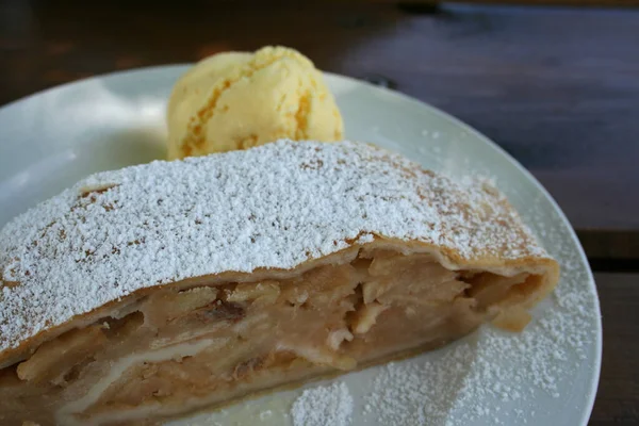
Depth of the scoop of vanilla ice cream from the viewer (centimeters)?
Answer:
Approx. 27.1 cm
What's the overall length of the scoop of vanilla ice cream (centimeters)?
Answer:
Approx. 5.0 cm
